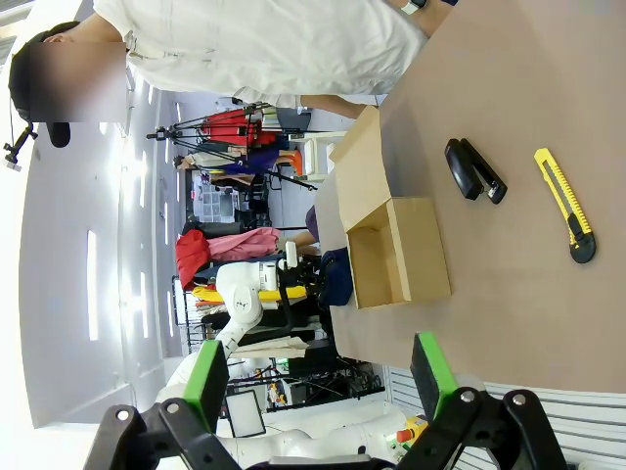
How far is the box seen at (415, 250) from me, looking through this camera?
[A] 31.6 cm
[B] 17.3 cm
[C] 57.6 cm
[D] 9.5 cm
[C]
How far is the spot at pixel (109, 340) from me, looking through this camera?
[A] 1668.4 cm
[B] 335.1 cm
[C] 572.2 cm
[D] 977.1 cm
[B]
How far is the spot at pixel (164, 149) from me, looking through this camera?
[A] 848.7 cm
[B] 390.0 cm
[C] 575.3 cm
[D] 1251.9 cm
[C]
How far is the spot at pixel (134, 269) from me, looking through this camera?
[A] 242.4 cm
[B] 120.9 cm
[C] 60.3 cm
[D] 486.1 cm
[D]
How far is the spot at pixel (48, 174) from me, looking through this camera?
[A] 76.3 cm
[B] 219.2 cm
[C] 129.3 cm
[B]
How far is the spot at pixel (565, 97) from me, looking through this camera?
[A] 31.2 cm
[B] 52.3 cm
[A]
